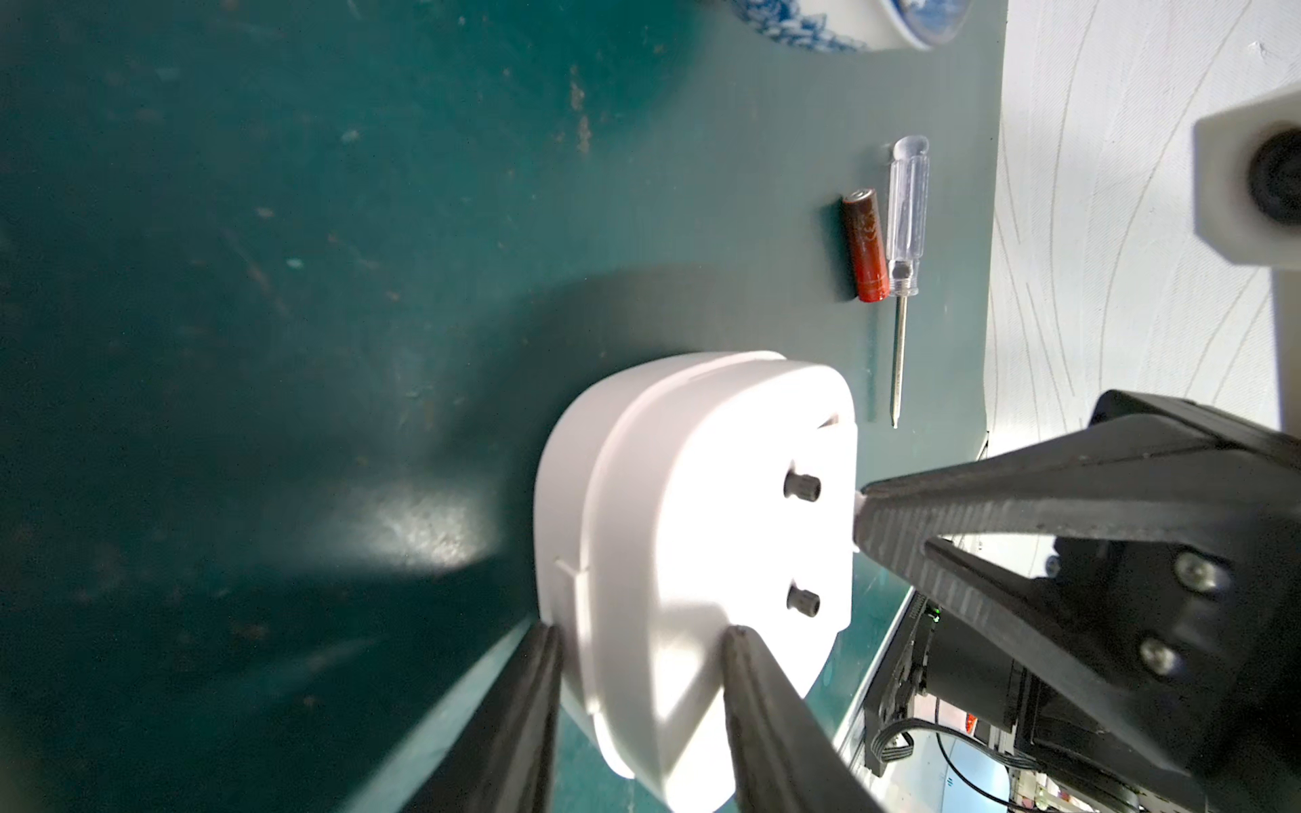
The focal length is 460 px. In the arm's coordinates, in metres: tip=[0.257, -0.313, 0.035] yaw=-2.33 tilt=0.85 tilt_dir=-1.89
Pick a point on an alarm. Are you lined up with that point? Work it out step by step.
Alarm: at (670, 536)
Spot straight below the gripper: (645, 652)
Offset right in the picture ≈ -0.008 m (measured in the arm's xy plane; from this camera angle, the point appears right of the landing spot)
Offset up in the picture ≈ 0.031 m
Picture right, in the arm's axes = (cos(yaw), sin(yaw)) = (cos(-2.33), sin(-2.33)) = (-0.688, -0.725)
Picture up, in the arm's axes = (-sin(yaw), cos(yaw)) = (0.725, -0.688)
Move = offset right × picture right + offset up × picture up = -0.008 × (-0.688, -0.725) + 0.031 × (0.725, -0.688) = (0.028, -0.016) m
New position = tip + move = (0.257, -0.313) + (0.028, -0.016) = (0.285, -0.329) m
Distance to move = √(0.028² + (-0.016)²) = 0.032 m
Lined up (within 0.02 m)? 0.032 ≥ 0.02, so no
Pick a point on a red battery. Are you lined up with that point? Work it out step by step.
Red battery: at (865, 244)
Spot straight below the gripper: (645, 652)
Offset right in the picture ≈ 0.153 m
Offset up in the picture ≈ 0.096 m
Picture right, in the arm's axes = (cos(yaw), sin(yaw)) = (cos(-2.33), sin(-2.33)) = (-0.688, -0.725)
Picture up, in the arm's axes = (-sin(yaw), cos(yaw)) = (0.725, -0.688)
Move = offset right × picture right + offset up × picture up = 0.153 × (-0.688, -0.725) + 0.096 × (0.725, -0.688) = (-0.036, -0.177) m
New position = tip + move = (0.257, -0.313) + (-0.036, -0.177) = (0.221, -0.490) m
Distance to move = √((-0.036)² + (-0.177)²) = 0.181 m
Lined up (within 0.02 m)? 0.181 ≥ 0.02, so no
